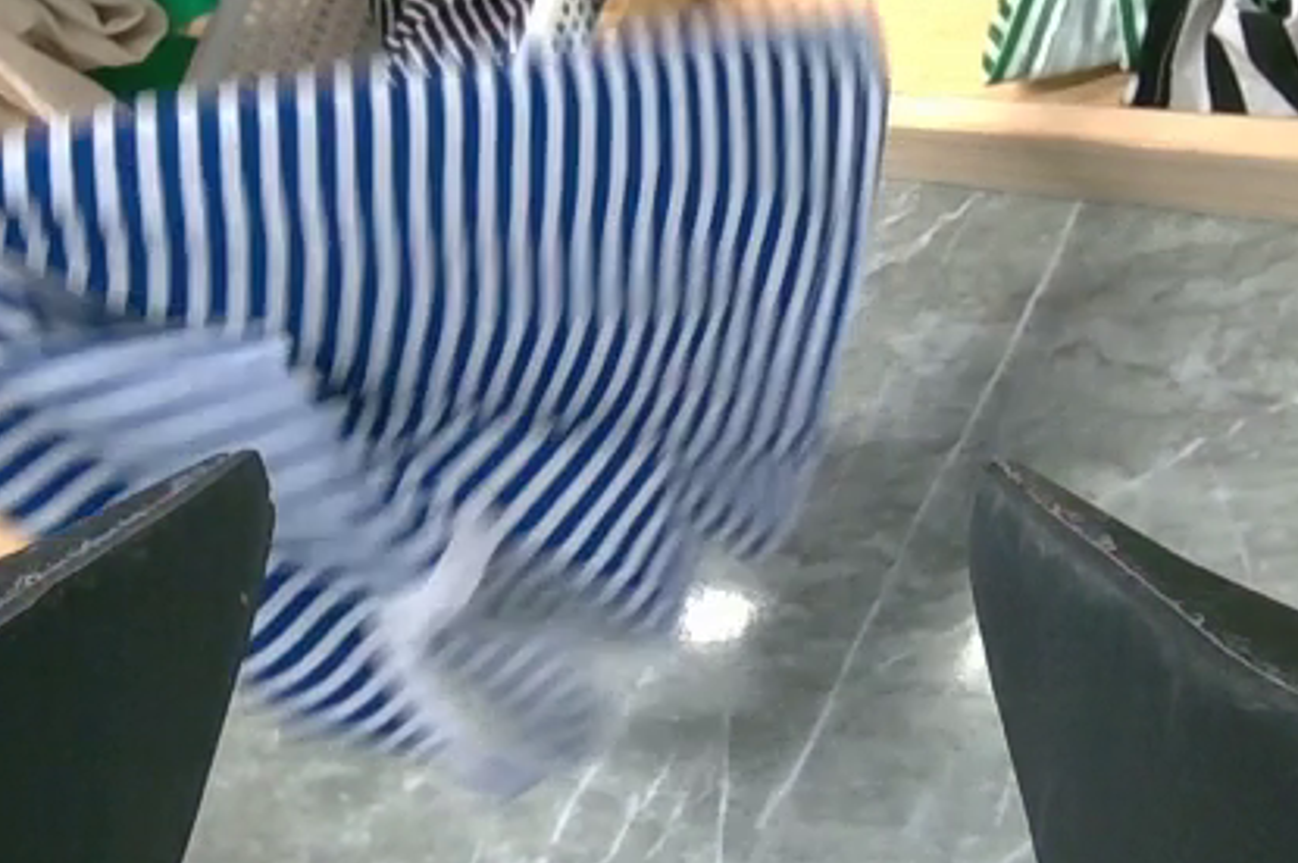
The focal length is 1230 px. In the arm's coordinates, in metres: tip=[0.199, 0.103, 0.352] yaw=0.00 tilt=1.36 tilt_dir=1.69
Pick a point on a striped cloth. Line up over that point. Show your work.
Striped cloth: at (514, 307)
Going straight down, the gripper lands at: (1169, 771)
Gap right in the picture ≈ -0.116 m
Gap up in the picture ≈ 0.111 m
Picture right, in the arm's axes = (cos(yaw), sin(yaw)) = (cos(0.00), sin(0.00)) = (1.000, 0.000)
Picture up, in the arm's axes = (-sin(yaw), cos(yaw)) = (0.000, 1.000)
Move = gap right * picture right + gap up * picture up = -0.116 * (1.000, 0.000) + 0.111 * (0.000, 1.000) = (-0.116, 0.111) m
Goal = tip + move = (0.199, 0.103) + (-0.116, 0.111) = (0.083, 0.214) m
Length of the move = sqrt((-0.116)^2 + 0.111^2) = 0.161 m
Lined up before the move (within 0.02 m)? 0.161 >= 0.02, so no
